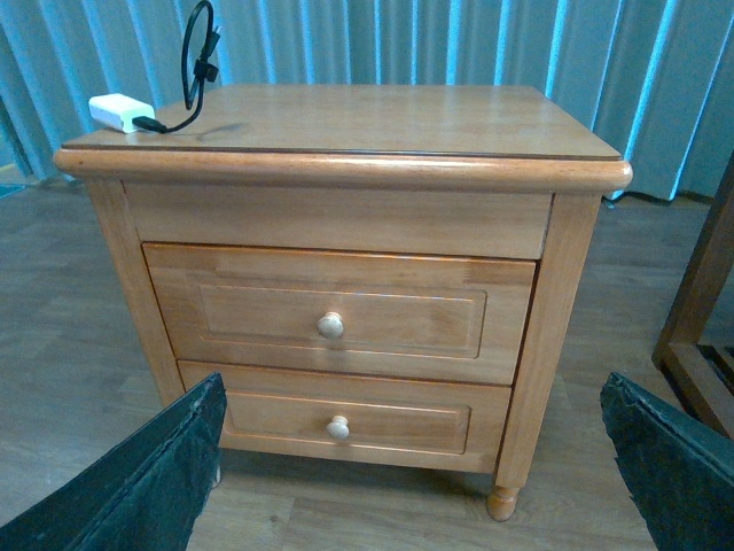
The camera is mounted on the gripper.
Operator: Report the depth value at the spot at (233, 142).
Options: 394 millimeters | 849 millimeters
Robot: 394 millimeters
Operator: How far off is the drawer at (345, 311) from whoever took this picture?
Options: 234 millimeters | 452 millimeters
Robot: 452 millimeters
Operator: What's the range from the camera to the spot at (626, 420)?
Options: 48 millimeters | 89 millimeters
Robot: 89 millimeters
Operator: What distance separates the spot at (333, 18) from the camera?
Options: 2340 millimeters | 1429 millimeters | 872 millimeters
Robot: 1429 millimeters
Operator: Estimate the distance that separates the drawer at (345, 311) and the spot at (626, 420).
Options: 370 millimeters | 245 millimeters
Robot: 370 millimeters
